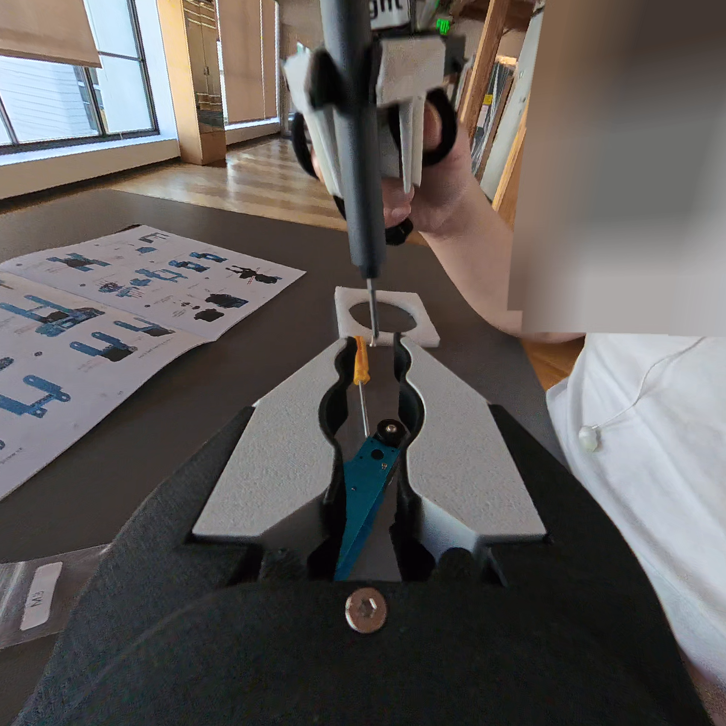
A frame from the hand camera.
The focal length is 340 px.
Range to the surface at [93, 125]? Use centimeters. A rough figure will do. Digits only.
432
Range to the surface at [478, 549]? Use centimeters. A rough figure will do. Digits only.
6
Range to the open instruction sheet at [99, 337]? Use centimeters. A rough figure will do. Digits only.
32
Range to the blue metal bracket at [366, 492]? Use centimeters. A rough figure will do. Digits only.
19
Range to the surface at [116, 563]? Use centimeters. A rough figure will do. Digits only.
6
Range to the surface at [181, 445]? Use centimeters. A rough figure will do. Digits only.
26
